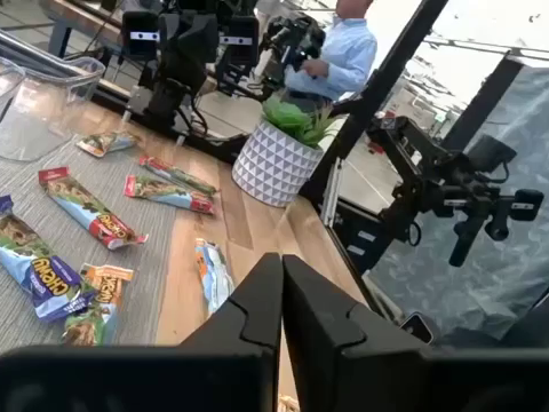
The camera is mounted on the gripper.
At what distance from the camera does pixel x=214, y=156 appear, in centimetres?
75.1
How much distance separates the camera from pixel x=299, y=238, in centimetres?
62.0
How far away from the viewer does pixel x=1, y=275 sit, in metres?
0.262
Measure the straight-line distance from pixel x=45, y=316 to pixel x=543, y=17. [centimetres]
324.0
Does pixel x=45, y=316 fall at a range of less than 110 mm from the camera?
no
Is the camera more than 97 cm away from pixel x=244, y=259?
no
